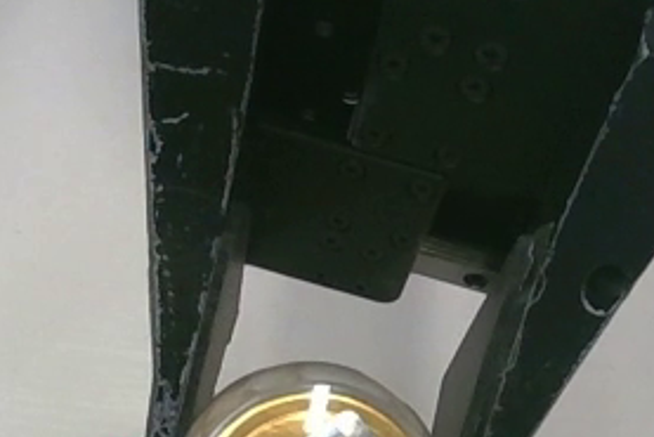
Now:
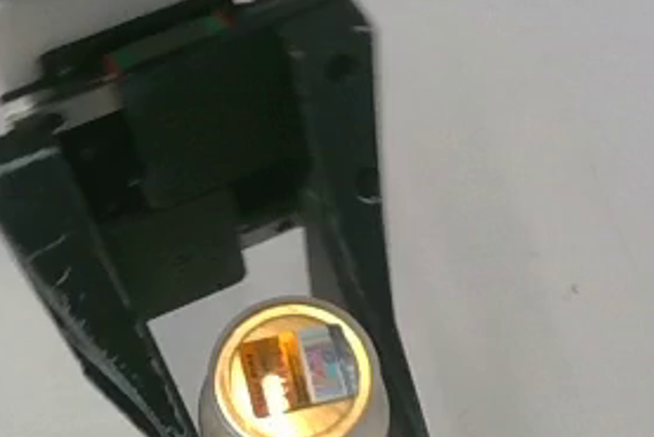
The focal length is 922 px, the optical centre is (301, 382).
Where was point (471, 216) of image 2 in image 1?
[645, 323]
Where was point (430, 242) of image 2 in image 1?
hidden
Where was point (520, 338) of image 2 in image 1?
out of view
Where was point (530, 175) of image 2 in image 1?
out of view
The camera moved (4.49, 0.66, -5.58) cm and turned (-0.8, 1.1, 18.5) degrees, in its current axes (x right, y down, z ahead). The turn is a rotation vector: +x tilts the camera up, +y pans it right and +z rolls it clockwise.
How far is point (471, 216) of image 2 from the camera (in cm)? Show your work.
Same point in image 1: (645, 323)
Lens distortion: small
Corrected for the turn = (645, 323) rotated by (0.8, -1.1, -18.5) degrees = (588, 208)
Parallax in x = 588 - 471 = 117 px
Pixels from centre = 588 - 301 = 287 px
Depth = (focal length * move right - pixels from centre * move ahead) / parallax = (922 * 4.49 - 287 * (-5.58)) / 117 = (4139.78 - (-1601.46)) / 117 = 5741.24 / 117 = 49.1 cm
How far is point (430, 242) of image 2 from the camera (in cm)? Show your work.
Same point in image 1: hidden, so can't triangulate
Depth by eye: about 48.0 cm
